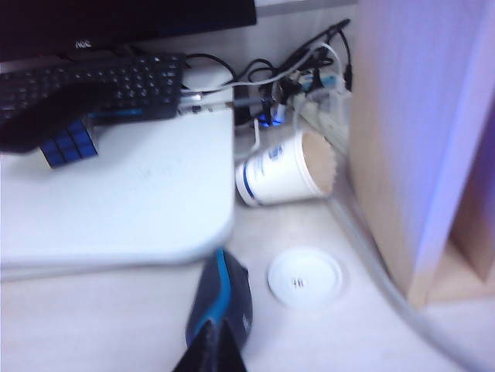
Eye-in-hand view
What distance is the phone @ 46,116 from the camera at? 41.2 centimeters.
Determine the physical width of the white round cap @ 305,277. Just about 7.3 centimeters.
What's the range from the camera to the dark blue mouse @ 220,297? The dark blue mouse @ 220,297 sits about 27.3 centimeters away.
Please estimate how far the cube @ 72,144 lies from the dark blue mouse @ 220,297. roughly 29.1 centimeters
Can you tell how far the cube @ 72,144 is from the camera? The cube @ 72,144 sits about 43.6 centimeters away.
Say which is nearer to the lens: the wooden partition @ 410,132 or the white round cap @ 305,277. The wooden partition sits closer.
